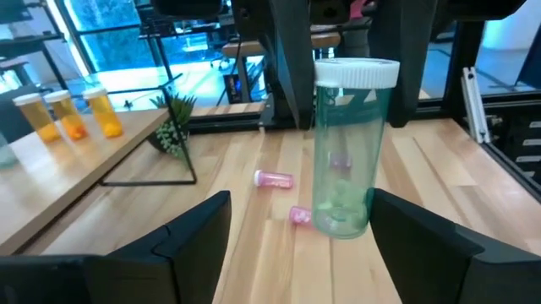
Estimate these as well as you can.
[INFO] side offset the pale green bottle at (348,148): 14 millimeters right
